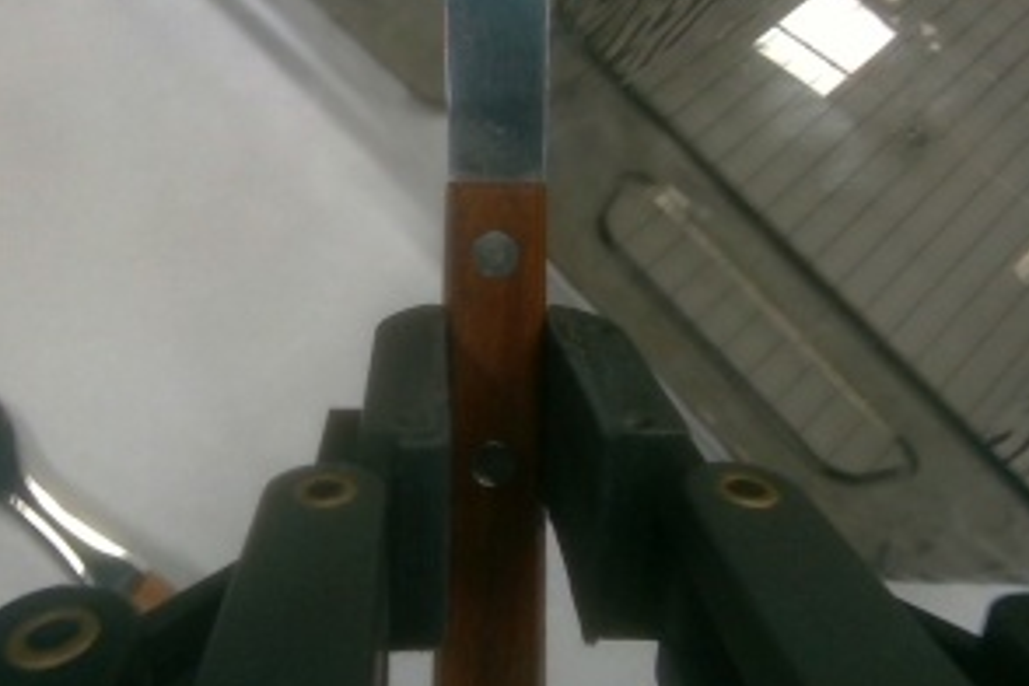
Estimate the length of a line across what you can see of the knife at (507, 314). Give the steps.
Real size ≈ 1.1 cm
Edge pixels: (449, 314), (544, 315)
Size in pixels = sqrt((544 - 449)^2 + (315 - 314)^2) = 95 px
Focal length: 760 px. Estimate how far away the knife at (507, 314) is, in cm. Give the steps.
Depth = focal length * real size / size in pixels = 760 * 1.1 / 95 = 8.8 cm
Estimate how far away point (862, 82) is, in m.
0.256
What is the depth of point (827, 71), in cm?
25.4
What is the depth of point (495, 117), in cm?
8.4
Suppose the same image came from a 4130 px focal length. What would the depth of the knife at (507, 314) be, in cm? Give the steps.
Depth = focal length * real size / size in pixels = 4130 * 1.1 / 95 = 47.8 cm
